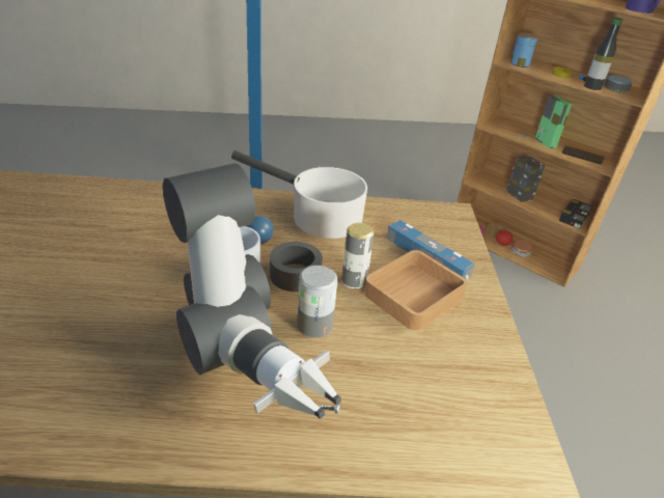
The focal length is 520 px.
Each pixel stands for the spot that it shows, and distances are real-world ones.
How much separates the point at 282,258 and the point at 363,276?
0.18 m

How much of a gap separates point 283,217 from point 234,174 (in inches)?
17.51

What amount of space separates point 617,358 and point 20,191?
197.6cm

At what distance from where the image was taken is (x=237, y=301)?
2.600ft

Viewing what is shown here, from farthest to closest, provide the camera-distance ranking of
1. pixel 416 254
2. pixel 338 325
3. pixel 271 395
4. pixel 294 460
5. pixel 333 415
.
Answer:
pixel 416 254 > pixel 338 325 > pixel 333 415 > pixel 294 460 > pixel 271 395

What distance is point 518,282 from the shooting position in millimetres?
2213

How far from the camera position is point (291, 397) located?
0.67 metres

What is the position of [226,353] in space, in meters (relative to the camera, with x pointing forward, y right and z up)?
(0.745, -0.150, -0.148)

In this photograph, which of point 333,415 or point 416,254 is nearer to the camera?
point 333,415

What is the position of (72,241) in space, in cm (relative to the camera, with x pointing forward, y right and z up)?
(113.0, -56.1, 1.7)

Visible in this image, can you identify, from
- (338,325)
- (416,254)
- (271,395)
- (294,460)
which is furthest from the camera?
(416,254)

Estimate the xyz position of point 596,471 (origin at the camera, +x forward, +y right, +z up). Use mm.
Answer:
(1526, 769, -649)

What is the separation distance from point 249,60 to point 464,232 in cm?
140.5

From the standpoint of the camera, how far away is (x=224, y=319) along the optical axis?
769 millimetres

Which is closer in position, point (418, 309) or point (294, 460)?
point (294, 460)

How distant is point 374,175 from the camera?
2884mm

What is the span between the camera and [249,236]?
1.08 metres

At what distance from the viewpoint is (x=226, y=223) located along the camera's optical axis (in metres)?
0.81

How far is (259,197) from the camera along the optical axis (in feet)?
4.37

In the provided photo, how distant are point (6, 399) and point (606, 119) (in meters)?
2.11

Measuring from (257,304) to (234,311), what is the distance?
1.46 inches

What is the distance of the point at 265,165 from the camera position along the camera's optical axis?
1243 mm

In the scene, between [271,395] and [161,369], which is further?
[161,369]
